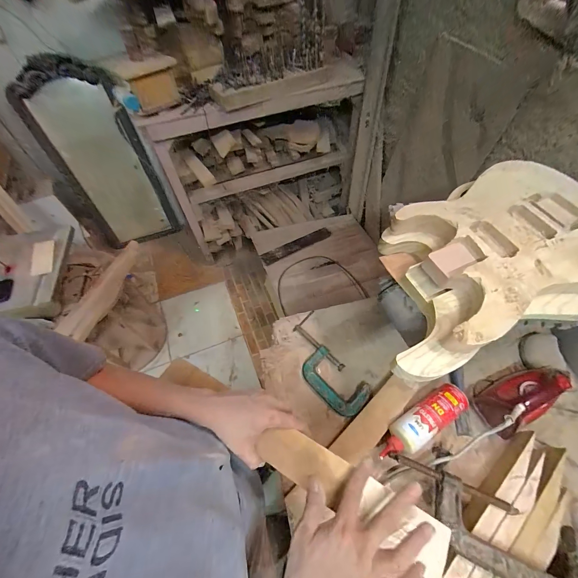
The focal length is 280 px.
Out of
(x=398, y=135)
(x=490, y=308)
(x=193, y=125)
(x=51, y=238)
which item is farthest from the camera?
(x=398, y=135)

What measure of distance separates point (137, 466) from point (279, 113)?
1.25 metres

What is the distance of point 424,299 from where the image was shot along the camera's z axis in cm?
48.4

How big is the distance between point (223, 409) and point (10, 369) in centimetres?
25.2

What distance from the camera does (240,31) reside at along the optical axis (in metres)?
0.89

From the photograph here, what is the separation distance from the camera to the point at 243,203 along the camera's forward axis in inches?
56.54

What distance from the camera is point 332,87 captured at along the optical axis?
1.10 meters

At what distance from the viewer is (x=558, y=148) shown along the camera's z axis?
75.4 cm

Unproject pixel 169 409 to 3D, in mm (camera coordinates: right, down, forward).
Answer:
(-170, 171, 391)

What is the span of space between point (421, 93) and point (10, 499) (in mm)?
1483

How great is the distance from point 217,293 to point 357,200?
944mm

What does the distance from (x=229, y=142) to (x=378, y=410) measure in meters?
1.11

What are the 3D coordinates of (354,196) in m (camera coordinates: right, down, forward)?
(0.372, -0.523, 1.560)

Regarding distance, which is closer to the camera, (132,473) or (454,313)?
(132,473)

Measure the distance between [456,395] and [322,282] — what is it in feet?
2.46

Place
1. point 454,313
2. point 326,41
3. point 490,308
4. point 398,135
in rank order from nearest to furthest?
point 490,308
point 454,313
point 326,41
point 398,135

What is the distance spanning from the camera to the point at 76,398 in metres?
0.24

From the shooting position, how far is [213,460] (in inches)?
13.72

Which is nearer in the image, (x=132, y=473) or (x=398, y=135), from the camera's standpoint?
(x=132, y=473)

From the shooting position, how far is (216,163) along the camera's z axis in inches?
48.21

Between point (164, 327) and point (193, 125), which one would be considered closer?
point (193, 125)

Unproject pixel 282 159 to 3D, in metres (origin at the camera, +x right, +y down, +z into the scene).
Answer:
(-0.033, -0.662, 1.410)

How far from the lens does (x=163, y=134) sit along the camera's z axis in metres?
1.01
